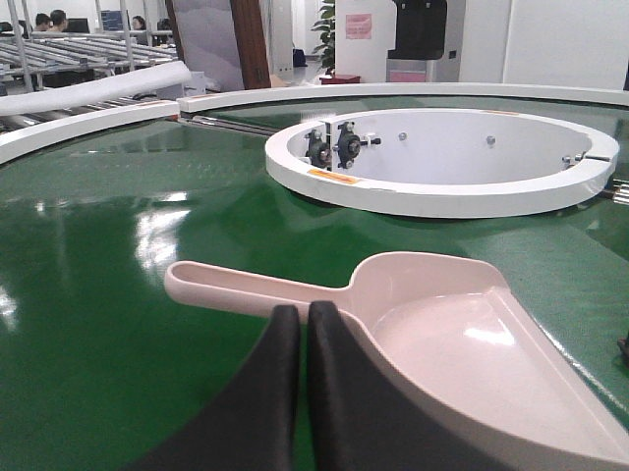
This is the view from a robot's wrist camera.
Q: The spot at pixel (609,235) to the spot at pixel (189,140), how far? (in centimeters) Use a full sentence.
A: In the real scene, the spot at pixel (609,235) and the spot at pixel (189,140) are separated by 80.9 centimeters, point to point.
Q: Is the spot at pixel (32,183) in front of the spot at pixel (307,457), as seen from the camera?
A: no
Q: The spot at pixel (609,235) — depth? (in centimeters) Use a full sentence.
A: From where the picture was taken, the spot at pixel (609,235) is about 56.7 centimeters away.
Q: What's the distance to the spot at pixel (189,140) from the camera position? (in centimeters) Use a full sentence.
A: The spot at pixel (189,140) is at a depth of 107.0 centimeters.
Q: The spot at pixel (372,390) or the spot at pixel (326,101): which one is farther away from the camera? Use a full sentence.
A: Comparing the spot at pixel (326,101) and the spot at pixel (372,390), the more distant object is the spot at pixel (326,101).
